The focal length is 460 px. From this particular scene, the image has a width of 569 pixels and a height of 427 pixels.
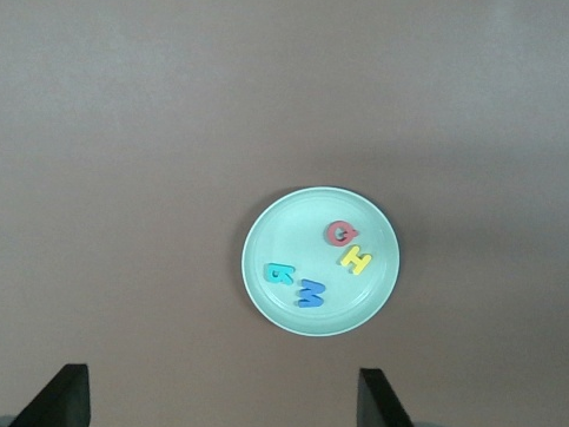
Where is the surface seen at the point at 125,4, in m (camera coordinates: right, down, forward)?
(-0.187, -0.246, 0.524)

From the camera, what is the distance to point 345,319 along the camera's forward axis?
2.007ft

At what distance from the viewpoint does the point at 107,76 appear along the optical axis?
0.54 metres

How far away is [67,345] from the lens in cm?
61.0

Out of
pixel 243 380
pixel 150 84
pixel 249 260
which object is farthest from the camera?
pixel 243 380

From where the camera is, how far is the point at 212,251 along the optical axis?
59.7cm

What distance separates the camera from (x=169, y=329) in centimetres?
61.6

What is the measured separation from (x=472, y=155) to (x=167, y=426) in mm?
562

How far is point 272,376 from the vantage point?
642 mm

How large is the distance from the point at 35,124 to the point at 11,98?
0.136 ft

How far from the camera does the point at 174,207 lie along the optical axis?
0.58 meters

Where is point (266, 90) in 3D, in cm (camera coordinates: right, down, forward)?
(-2.2, -15.0, 55.8)

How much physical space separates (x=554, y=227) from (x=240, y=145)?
427 millimetres

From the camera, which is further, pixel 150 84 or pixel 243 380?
pixel 243 380

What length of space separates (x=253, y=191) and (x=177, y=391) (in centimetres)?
30.7

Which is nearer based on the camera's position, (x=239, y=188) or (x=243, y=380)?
(x=239, y=188)

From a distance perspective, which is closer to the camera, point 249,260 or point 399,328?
point 249,260

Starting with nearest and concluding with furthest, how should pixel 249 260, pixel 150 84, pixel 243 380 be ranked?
pixel 150 84 → pixel 249 260 → pixel 243 380

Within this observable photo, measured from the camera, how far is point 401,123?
0.58 metres

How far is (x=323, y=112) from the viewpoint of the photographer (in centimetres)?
57.0

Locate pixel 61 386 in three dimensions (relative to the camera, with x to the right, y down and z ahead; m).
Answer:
(-0.065, 0.050, 0.127)

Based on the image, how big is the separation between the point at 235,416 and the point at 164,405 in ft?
0.34

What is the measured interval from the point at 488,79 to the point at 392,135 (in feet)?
0.43
